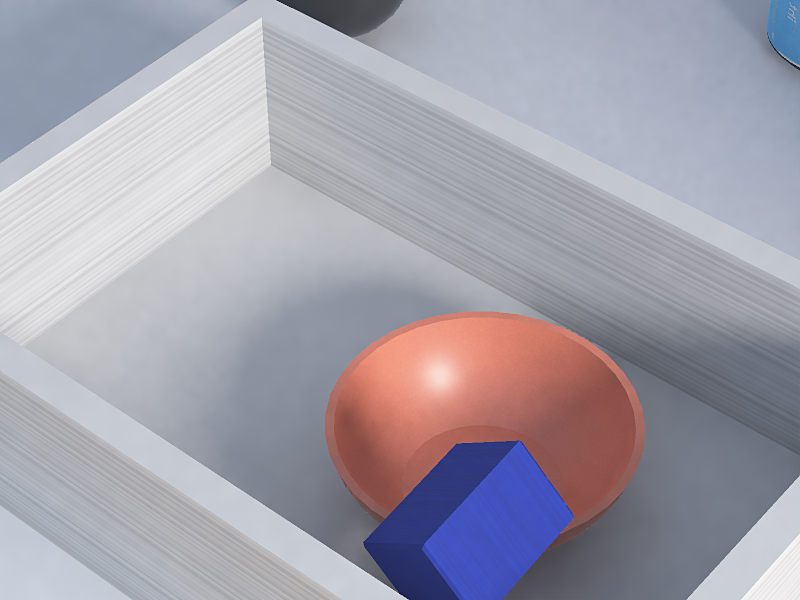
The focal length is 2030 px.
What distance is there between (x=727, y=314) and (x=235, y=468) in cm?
17.5

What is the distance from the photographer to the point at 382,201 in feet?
2.537

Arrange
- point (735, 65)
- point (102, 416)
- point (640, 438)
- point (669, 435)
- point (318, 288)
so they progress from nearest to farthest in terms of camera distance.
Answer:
point (102, 416)
point (640, 438)
point (669, 435)
point (318, 288)
point (735, 65)

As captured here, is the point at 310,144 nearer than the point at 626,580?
No

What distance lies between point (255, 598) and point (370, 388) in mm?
112

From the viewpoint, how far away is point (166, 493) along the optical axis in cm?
59.6

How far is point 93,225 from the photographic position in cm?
73.6

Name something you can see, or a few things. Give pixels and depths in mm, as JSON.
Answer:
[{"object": "bowl", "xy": [485, 400], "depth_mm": 702}]

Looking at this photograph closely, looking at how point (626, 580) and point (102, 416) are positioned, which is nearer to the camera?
point (102, 416)

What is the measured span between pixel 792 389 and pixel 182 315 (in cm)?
22.4

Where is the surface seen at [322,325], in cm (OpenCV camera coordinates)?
(-2.8, 0.9, 74.3)

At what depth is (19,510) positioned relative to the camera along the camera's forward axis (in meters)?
0.676

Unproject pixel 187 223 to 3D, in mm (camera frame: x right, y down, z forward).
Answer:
(-82, -30, 782)

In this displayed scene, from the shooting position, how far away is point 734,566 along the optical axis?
1.864 ft

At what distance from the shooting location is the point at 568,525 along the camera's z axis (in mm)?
628

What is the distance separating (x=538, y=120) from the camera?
834 millimetres

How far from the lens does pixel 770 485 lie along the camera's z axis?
0.685m

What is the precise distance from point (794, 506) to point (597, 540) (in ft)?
0.325
